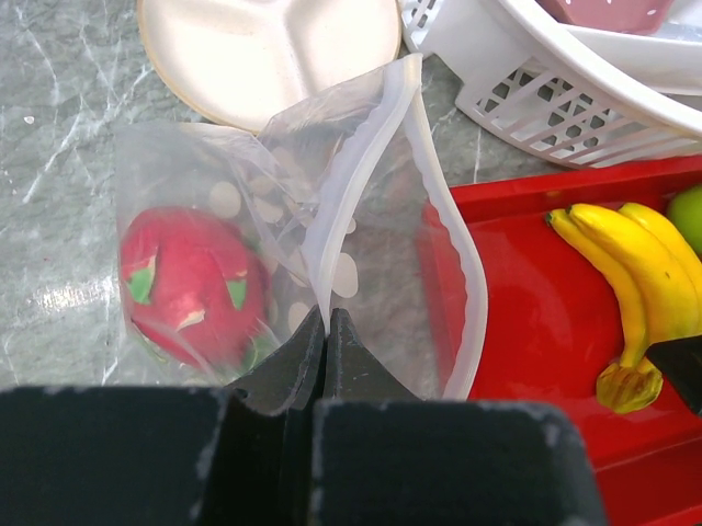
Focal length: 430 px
Query: the depth at the pink-red dragon fruit at (189, 287)?
A. 6.1 in
B. 3.8 in
C. 10.0 in
Result: C.
Query: For this image, determine the depth of the green apple at (691, 214).
A. 5.9 in
B. 9.6 in
C. 15.6 in
D. 3.6 in
Result: C.
Query: distance from the surface at (319, 465) to the green apple at (691, 214)?
A. 19.4 in
B. 12.3 in
Result: A.
Query: Need depth of the surface at (319, 465) from the camera.
A. 0.4 in
B. 1.2 in
C. 0.7 in
D. 1.9 in
Result: B.
Query: I want to know how far the pink-red dragon fruit at (189, 287) is from the surface at (657, 442).
A. 18.2 in
B. 5.1 in
C. 9.6 in
D. 2.7 in
Result: A.
